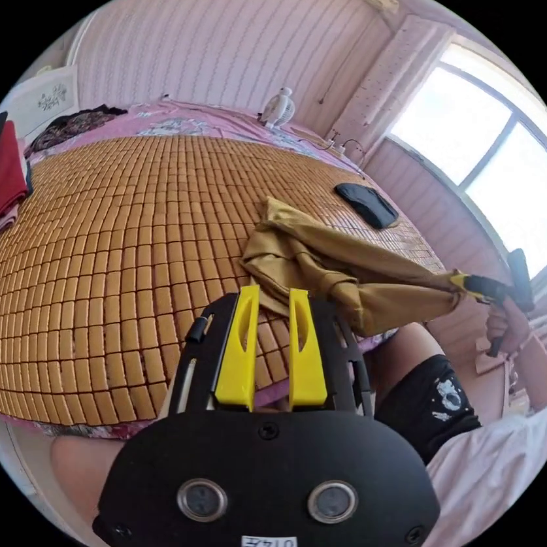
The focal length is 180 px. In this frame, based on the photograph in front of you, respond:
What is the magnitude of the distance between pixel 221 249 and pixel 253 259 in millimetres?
76

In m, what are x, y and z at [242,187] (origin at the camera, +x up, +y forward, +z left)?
(0.280, 0.563, 0.102)

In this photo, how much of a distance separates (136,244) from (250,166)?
556 mm

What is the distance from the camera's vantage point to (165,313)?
266mm

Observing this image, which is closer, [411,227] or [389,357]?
[389,357]

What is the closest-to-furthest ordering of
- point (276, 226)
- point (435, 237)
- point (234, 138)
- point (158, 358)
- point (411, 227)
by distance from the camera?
point (158, 358) < point (276, 226) < point (234, 138) < point (411, 227) < point (435, 237)

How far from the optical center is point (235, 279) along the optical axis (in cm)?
35.3

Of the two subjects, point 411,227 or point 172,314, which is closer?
point 172,314

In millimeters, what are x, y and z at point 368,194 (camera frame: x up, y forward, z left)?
(472, 949, -556)

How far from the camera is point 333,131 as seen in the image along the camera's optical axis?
217.9 cm

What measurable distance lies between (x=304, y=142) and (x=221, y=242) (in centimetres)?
151.0

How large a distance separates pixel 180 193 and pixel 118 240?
220mm

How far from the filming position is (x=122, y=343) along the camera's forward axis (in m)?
0.212

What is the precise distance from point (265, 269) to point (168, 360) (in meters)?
0.236

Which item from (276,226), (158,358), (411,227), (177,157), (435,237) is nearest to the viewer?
(158,358)

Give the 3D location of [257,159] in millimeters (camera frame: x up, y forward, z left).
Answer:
(527, 760, 75)

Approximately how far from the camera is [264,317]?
0.323 m

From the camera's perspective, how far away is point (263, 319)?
320 millimetres

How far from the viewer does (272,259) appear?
38.1 centimetres

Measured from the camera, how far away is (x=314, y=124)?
213.5cm

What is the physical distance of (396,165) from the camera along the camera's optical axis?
5.615ft

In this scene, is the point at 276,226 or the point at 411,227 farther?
the point at 411,227

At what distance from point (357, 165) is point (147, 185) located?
2.346 meters
